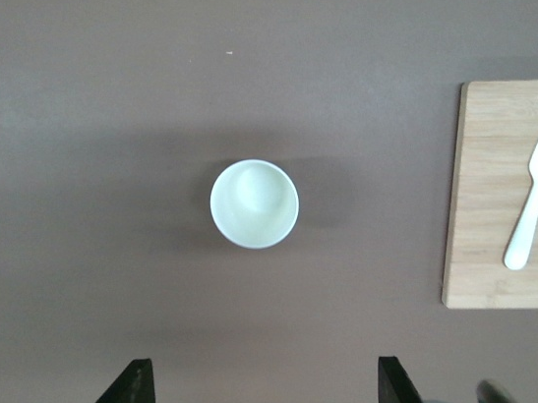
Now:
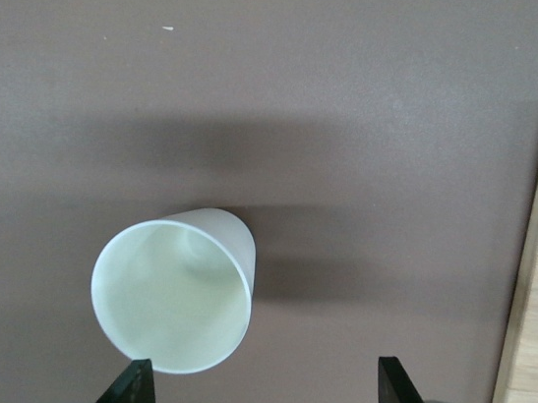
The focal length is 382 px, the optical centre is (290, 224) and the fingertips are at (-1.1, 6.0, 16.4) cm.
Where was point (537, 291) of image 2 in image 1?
[461, 198]
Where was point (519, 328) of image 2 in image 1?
[454, 223]
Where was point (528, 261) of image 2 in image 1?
[455, 181]
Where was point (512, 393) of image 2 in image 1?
[453, 265]
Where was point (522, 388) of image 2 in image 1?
[459, 261]
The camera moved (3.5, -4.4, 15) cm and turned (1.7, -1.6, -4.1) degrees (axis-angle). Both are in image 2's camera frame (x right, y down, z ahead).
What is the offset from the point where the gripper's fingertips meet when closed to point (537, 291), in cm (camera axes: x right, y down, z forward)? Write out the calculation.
Match in image 1: (461, 198)
Lens distortion: small
With the camera's turn undone = (461, 198) rotated by (-1.7, 1.6, 4.1) degrees = (475, 222)
Disparity in y = 222 - 291 = -69 px
Pixels from centre = 222 - 224 = -2 px
Depth = (focal length · move down - pixels from centre · move ahead) / disparity = (382 · (-4.4) - (-2) · 15) / (-69) = (-1680.8 - (-30)) / (-69) = -1650.8 / (-69) = 23.9 cm
Right of the camera = (x - centre x) · depth / focal length = (537 - 290) · 23.9 / 382 = 15.5 cm
Down from the camera = (y - centre y) · depth / focal length = (291 - 224) · 23.9 / 382 = 4.2 cm
Offset = (right, down, depth) - fingertips = (15.5, 4.2, 23.9) - (-1.1, 6.0, 16.4) = (16.6, -1.8, 7.5) cm
Between the fingers? no
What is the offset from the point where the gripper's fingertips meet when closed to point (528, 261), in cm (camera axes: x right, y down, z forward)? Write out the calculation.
Match in image 1: (455, 181)
Lens distortion: small
With the camera's turn undone = (455, 181) rotated by (-1.7, 1.6, 4.1) degrees = (470, 204)
Disparity in x = 470 - 528 = -58 px
Pixels from centre = 470 - 290 = 180 px
Depth = (focal length · move right - pixels from centre · move ahead) / disparity = (382 · 3.5 - 180 · 15) / (-58) = (1337 - 2700) / (-58) = -1363 / (-58) = 23.5 cm
Right of the camera ≈ 14.9 cm
Down from the camera ≈ 2.3 cm
Offset = (right, down, depth) - fingertips = (14.9, 2.3, 23.5) - (-1.1, 6.0, 16.4) = (16.0, -3.7, 7.1) cm
Between the fingers? no
